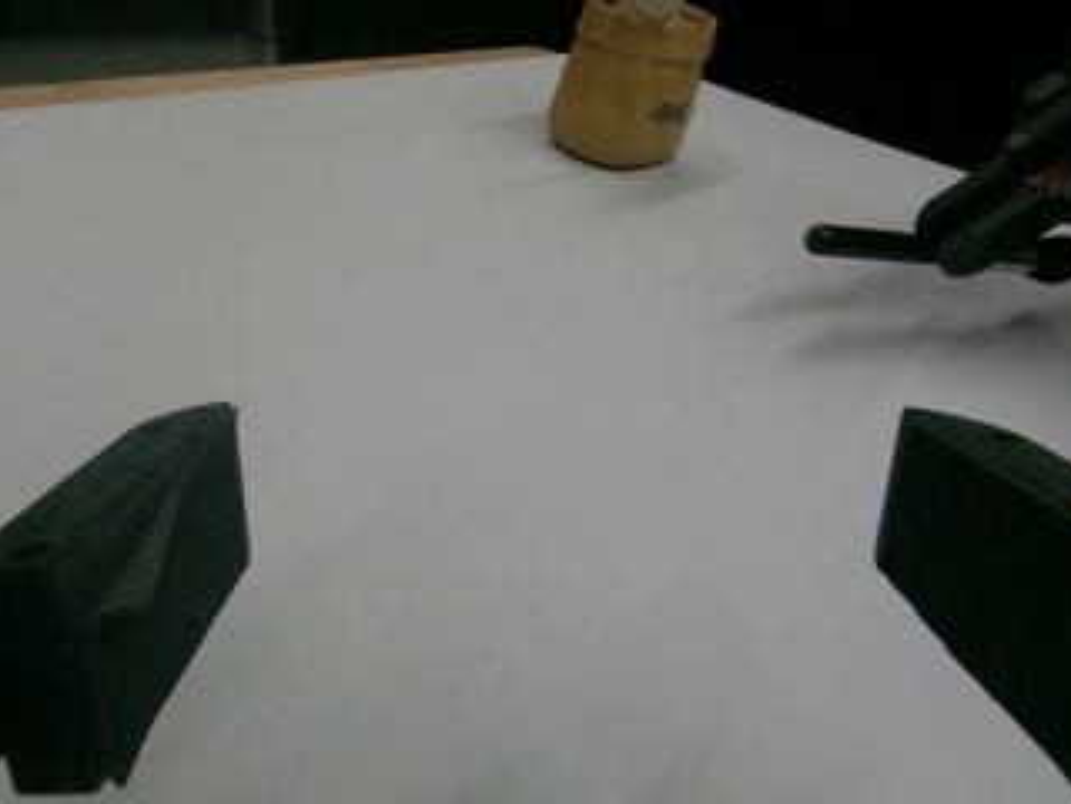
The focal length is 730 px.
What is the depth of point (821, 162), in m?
0.495
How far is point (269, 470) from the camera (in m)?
0.191
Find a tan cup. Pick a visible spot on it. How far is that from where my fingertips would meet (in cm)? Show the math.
Where the fingertips would meet: pixel (552, 451), depth ≈ 11.4 cm
Tan cup: pixel (624, 98), depth ≈ 38.7 cm
Ahead = object depth - fingertip depth = 38.7 - 11.4 = 27.3 cm
Right of the fingertips ≈ 6.2 cm
Down from the fingertips ≈ -17.0 cm
Straight-line distance = sqrt(ahead^2 + right^2 + down^2) = sqrt(27.3^2 + 6.2^2 + (-17.0)^2) = 32.8 cm
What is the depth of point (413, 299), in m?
0.271
